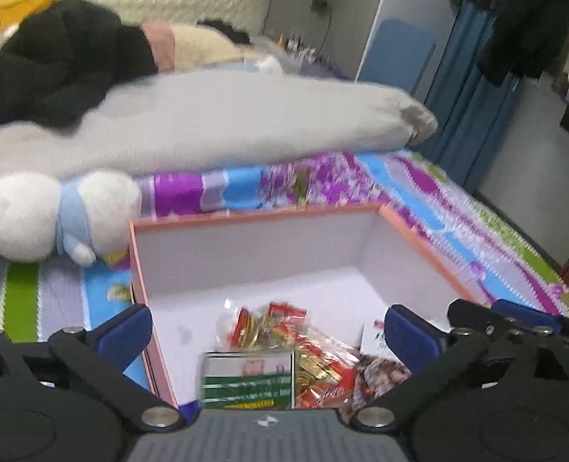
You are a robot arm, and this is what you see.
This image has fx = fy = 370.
For this image, determine the depth of the darker printed packet at x=382, y=368.
[A] 13.5 inches [B] 27.3 inches
[A]

Where along the depth axis is the spot at pixel x=262, y=360, counting from the camera?
[A] 7.9 inches [B] 5.4 inches [C] 11.6 inches [D] 17.0 inches
[C]

depth from camera for the spot at pixel x=208, y=57
[A] 181.9 inches [B] 19.6 inches [C] 41.1 inches [D] 86.5 inches
[C]

checking depth order, the spot at pixel x=393, y=125 or the green-and-white carton at x=248, y=378 nearer the camera?
[A] the green-and-white carton at x=248, y=378 [B] the spot at pixel x=393, y=125
[A]

At what distance from the camera does the open box at x=416, y=243 appear?
[A] 25.8 inches [B] 17.5 inches
[B]

Please report the distance between the lens and the spot at pixel x=333, y=129.
[A] 60.6 inches [B] 32.1 inches
[B]

How far is the spot at pixel x=451, y=112 from where the picture was taken?
[A] 44.6 inches [B] 175.3 inches [C] 88.5 inches [D] 347.5 inches
[C]

